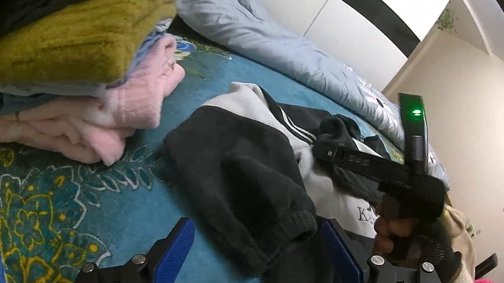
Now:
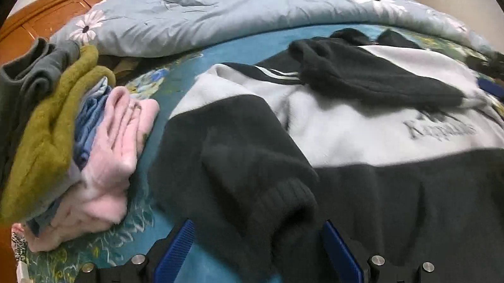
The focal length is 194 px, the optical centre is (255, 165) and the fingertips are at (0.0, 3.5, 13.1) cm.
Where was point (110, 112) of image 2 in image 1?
[160, 56]
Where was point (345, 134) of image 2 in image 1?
[326, 197]
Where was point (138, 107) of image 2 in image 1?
[171, 67]
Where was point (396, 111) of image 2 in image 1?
[355, 198]
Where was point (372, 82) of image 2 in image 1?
[348, 171]
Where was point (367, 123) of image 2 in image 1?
[337, 197]
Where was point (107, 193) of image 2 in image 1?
[117, 131]
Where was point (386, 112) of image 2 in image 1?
[349, 195]
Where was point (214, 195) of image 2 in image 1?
[228, 193]
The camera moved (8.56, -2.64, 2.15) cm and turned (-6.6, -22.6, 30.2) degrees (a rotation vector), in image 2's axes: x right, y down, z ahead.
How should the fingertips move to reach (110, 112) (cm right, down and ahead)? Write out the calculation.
In image 1: (160, 56)
Lens distortion: too large to triangulate
Estimated depth ≈ 17.5 cm
Right of the camera ≈ -17.2 cm
Down from the camera ≈ -6.2 cm
Offset = (right, down, depth) - fingertips = (-17.2, -6.2, 17.5) - (0.0, 3.5, 13.1) = (-17.2, -9.7, 4.4) cm
Is that point where the fingertips would close? no
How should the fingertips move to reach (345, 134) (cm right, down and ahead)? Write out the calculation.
In image 1: (326, 197)
Lens distortion: small
With the camera's turn undone = (326, 197) rotated by (6.6, 22.6, -30.2) degrees = (433, 106)
Disparity in x = 433 - 345 = 88 px
Pixels from centre = 433 - 255 = 178 px
Depth = (focal length × move right - pixels from centre × move ahead) / disparity = (194 × 8.56 - 178 × 2.15) / 88 = (1660.64 - 382.7) / 88 = 1277.94 / 88 = 14.5 cm
Right of the camera ≈ 7.3 cm
Down from the camera ≈ -2.5 cm
Offset = (right, down, depth) - fingertips = (7.3, -2.5, 14.5) - (0.0, 3.5, 13.1) = (7.3, -6.0, 1.4) cm
Is that point where the fingertips would close? no
